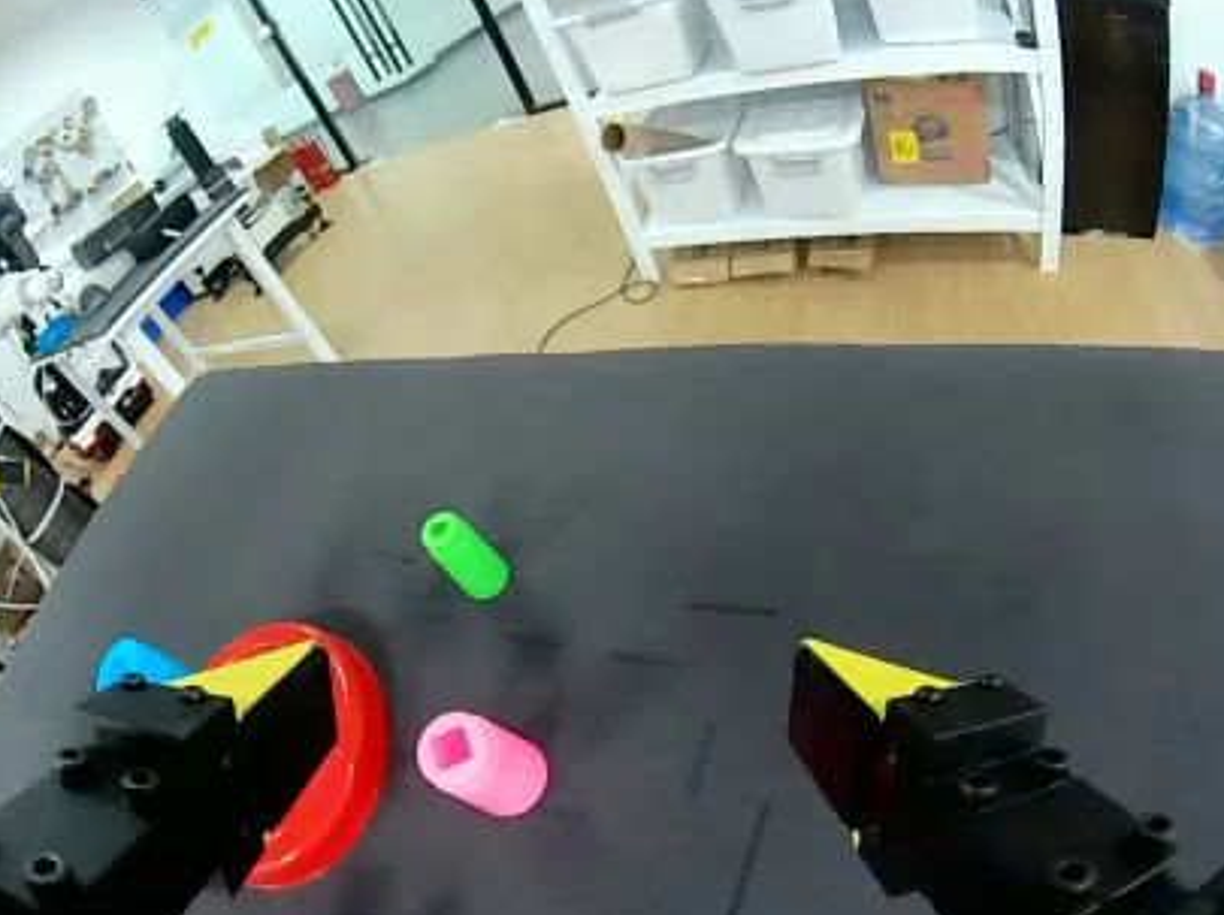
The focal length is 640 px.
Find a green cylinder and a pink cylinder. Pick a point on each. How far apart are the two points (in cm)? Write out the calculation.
Green cylinder: pixel (469, 557), depth ≈ 32.7 cm
Pink cylinder: pixel (476, 759), depth ≈ 22.9 cm
Gap in the image plane ≈ 6.7 cm
Depth gap = 32.7 - 22.9 = 9.8 cm
Straight-line distance = sqrt(gap in the image plane^2 + depth gap^2) = sqrt(6.7^2 + 9.8^2) = 11.9 cm
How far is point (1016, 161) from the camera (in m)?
1.280
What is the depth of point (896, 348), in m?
0.353
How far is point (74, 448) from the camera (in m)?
3.191
